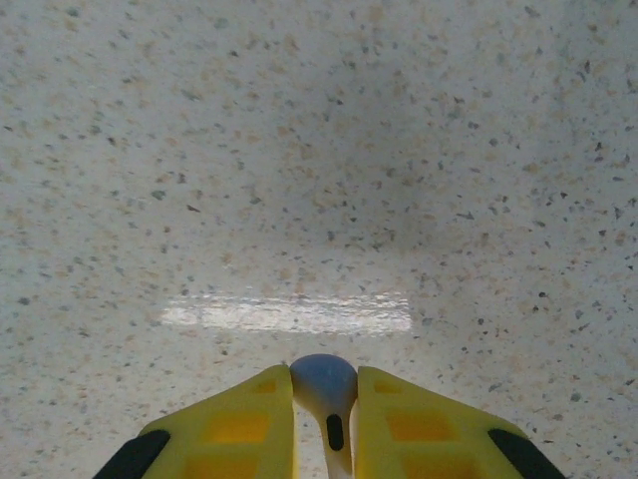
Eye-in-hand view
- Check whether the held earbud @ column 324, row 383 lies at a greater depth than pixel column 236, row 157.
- No
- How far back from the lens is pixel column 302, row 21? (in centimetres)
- Roughly 10.6 centimetres
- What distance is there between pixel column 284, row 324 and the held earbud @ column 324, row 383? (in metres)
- Roughly 0.054 metres
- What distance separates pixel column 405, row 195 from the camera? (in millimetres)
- Roughly 119 millimetres
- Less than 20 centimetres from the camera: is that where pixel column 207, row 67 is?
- Yes
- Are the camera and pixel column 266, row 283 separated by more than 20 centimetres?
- No
